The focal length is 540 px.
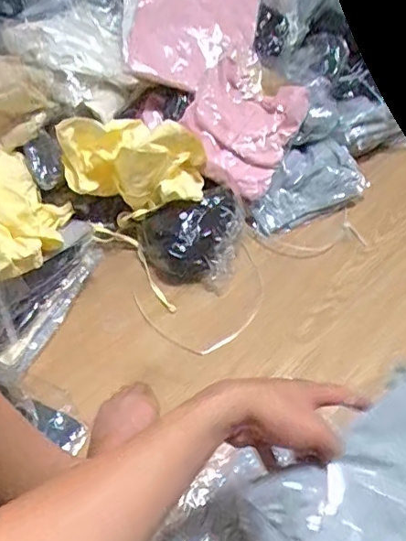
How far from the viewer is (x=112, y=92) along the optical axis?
0.923 meters

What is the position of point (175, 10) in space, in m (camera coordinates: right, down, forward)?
(-0.049, -0.455, 0.960)

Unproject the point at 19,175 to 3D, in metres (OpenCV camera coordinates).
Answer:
(-0.283, -0.147, 0.846)

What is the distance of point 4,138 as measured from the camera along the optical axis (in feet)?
2.915

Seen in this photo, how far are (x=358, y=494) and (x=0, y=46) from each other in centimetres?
77.7

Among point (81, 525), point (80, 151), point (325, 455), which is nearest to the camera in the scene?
point (81, 525)

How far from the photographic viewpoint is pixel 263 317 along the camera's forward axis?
79.5 centimetres

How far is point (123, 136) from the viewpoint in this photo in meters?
0.824

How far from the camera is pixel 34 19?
35.71 inches

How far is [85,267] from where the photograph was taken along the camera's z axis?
83.7 cm

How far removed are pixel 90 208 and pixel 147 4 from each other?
380 millimetres

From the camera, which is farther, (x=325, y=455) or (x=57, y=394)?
(x=57, y=394)

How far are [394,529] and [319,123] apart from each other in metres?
0.650

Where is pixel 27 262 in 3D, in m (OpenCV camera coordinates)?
(-0.242, -0.011, 0.755)

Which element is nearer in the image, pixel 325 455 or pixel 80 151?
pixel 325 455

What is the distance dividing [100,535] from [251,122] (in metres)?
0.725

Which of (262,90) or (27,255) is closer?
(27,255)

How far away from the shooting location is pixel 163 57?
947 mm

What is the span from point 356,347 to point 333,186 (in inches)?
11.93

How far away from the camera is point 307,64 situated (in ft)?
3.441

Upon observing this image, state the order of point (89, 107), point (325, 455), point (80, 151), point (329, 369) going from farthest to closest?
1. point (89, 107)
2. point (80, 151)
3. point (329, 369)
4. point (325, 455)

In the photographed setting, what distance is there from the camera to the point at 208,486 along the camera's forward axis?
617mm

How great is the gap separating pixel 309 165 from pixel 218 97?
194mm
